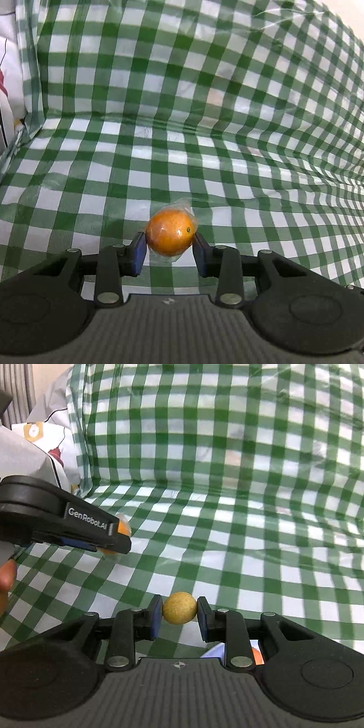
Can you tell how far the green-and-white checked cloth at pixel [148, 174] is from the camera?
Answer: 32.0 centimetres
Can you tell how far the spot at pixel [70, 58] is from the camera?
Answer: 27.0 centimetres
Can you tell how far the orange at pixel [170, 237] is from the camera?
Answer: 13.7 centimetres
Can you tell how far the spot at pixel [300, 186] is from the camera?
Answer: 41.9 centimetres
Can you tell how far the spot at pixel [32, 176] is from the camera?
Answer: 24.6 centimetres
